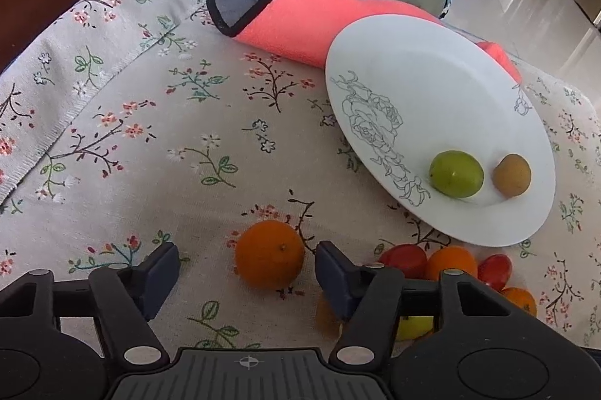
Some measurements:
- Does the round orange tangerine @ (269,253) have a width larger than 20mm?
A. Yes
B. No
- A
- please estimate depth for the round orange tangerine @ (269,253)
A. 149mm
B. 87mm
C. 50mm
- A
